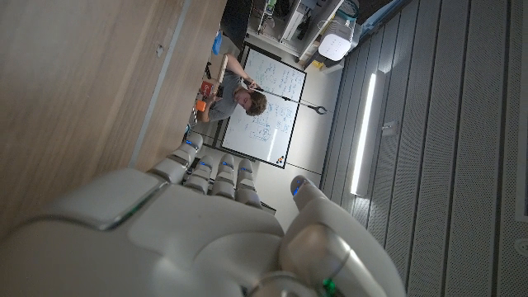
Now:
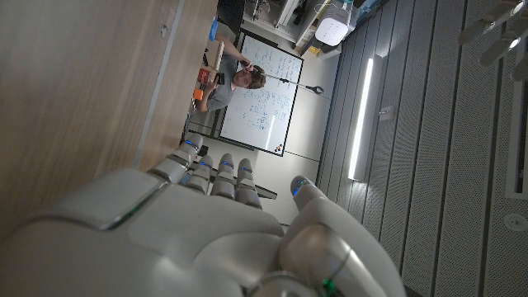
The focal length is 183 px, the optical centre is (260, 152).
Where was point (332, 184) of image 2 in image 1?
[335, 197]
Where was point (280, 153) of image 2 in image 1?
[282, 165]
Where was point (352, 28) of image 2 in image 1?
[355, 44]
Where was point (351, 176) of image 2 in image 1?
[354, 190]
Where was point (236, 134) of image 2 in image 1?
[238, 145]
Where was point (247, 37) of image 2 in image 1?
[251, 50]
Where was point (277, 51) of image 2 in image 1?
[280, 64]
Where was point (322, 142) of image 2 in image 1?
[324, 154]
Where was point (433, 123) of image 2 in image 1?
[437, 139]
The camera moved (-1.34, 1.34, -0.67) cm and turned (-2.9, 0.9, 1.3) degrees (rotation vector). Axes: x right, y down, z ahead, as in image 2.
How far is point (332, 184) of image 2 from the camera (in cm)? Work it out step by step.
Match in image 1: (335, 197)
Lens distortion: small
With the camera's turn undone = (335, 197) rotated by (2.9, -0.9, -1.3) degrees = (332, 185)
Shift in y = 185 - 184 = 1 px, too small to triangulate
Depth by eye ~ 227.3 cm
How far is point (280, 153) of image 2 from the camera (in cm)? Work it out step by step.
Match in image 1: (282, 165)
Lens distortion: small
With the camera's turn undone = (282, 165) rotated by (2.9, -0.9, -1.3) degrees = (279, 155)
Shift in y = 155 - 153 = 2 px, too small to triangulate
Depth by eye ~ 224.4 cm
